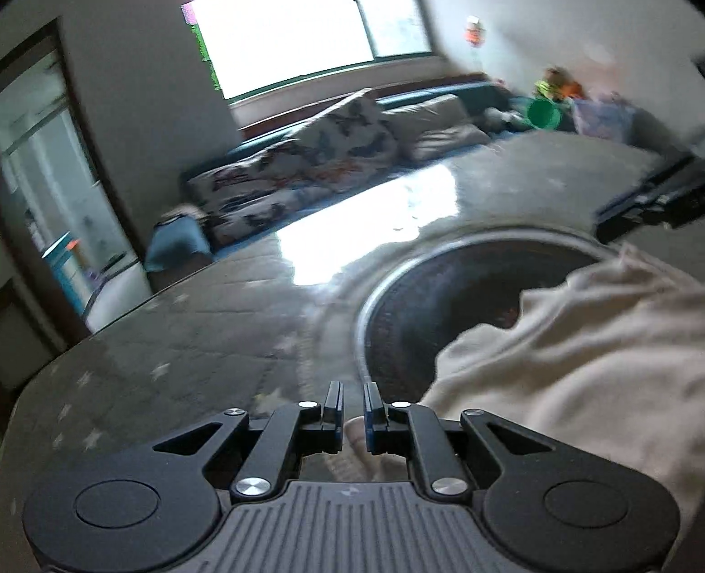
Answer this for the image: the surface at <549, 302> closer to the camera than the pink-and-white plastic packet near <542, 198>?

Pink-and-white plastic packet not found.

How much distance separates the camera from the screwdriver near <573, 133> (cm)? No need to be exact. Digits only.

No screwdriver visible.

